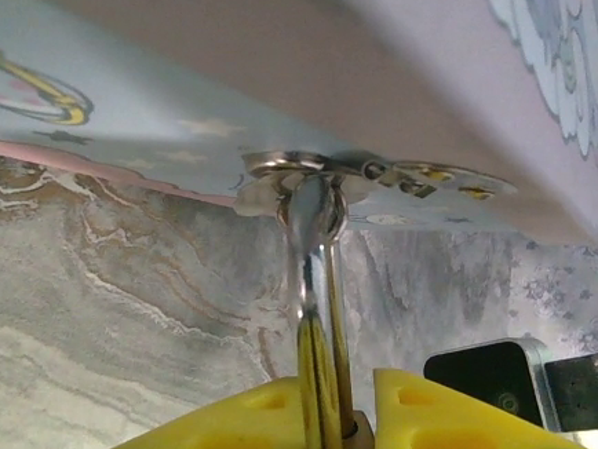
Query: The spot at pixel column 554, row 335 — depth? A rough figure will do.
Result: 614 millimeters.
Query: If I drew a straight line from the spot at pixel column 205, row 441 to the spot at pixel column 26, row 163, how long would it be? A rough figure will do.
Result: 60 millimeters.
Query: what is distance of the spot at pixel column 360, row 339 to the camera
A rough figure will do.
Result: 233 millimeters.
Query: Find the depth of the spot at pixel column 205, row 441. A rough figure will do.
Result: 71 millimeters.
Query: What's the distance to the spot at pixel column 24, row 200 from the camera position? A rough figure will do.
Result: 98 millimeters.
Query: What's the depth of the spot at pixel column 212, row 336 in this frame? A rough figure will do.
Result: 153 millimeters.
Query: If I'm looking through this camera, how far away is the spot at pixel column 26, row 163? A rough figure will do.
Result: 98 millimeters.
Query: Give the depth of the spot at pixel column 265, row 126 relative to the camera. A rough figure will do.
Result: 66 millimeters.
